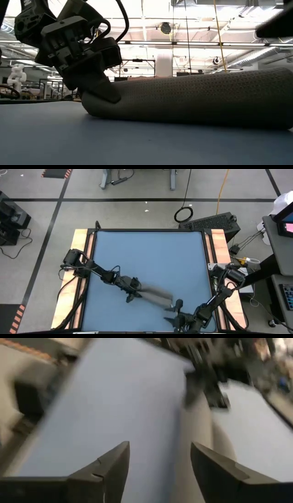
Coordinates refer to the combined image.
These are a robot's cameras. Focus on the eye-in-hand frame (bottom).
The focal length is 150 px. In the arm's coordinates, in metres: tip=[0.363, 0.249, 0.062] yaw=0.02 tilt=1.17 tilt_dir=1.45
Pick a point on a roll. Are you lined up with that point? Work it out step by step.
Roll: at (196, 434)
Spot straight below the gripper: (134, 485)
Offset right in the picture ≈ 0.099 m
Offset up in the picture ≈ 0.095 m
Picture right, in the arm's axes = (cos(yaw), sin(yaw)) = (cos(0.02), sin(0.02)) = (1.000, 0.020)
Picture up, in the arm's axes = (-sin(yaw), cos(yaw)) = (-0.020, 1.000)
Move = offset right × picture right + offset up × picture up = 0.099 × (1.000, 0.020) + 0.095 × (-0.020, 1.000) = (0.097, 0.097) m
New position = tip + move = (0.363, 0.249) + (0.097, 0.097) = (0.460, 0.346) m
Length of the move = √(0.097² + 0.097²) = 0.137 m
Lined up (within 0.02 m)? 0.137 ≥ 0.02, so no
